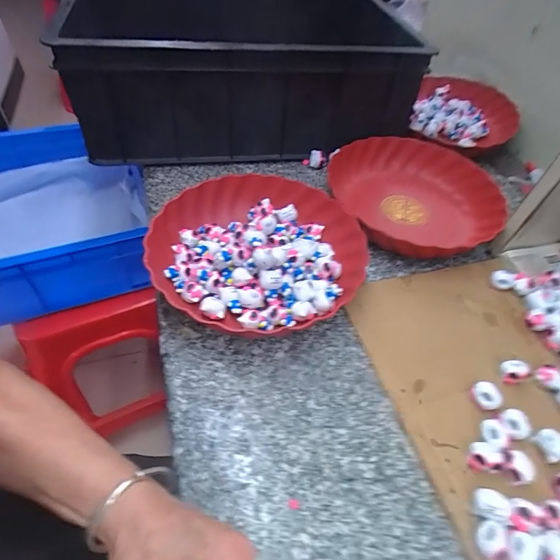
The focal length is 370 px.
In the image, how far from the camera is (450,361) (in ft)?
1.29

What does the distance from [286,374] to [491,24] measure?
3.049 ft

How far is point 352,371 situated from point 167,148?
0.45m

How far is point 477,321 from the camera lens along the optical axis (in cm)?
42.8

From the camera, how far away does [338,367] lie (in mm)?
384

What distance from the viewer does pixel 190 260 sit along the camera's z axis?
1.438 feet

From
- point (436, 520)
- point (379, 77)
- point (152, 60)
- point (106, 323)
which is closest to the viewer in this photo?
point (436, 520)

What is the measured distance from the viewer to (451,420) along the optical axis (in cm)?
35.0

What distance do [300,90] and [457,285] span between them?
34.5 cm

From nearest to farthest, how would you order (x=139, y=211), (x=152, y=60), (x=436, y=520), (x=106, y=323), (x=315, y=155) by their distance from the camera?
(x=436, y=520) < (x=152, y=60) < (x=315, y=155) < (x=106, y=323) < (x=139, y=211)

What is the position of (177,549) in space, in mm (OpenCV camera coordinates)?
(-55, 144, 198)

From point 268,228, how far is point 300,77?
0.23 m

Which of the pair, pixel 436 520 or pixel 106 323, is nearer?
pixel 436 520

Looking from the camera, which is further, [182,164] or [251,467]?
[182,164]

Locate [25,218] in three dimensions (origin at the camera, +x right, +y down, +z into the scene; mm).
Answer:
(-579, -139, 844)

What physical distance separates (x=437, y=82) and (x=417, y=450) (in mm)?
684

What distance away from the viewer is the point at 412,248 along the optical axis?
456mm

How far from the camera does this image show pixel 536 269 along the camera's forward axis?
1.598 ft

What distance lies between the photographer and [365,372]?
38.1 centimetres

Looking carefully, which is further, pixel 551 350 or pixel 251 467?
pixel 551 350

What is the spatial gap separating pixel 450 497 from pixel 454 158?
457 mm

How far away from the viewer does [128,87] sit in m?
0.52

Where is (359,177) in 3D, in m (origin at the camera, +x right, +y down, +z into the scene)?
(0.124, -0.159, 0.577)
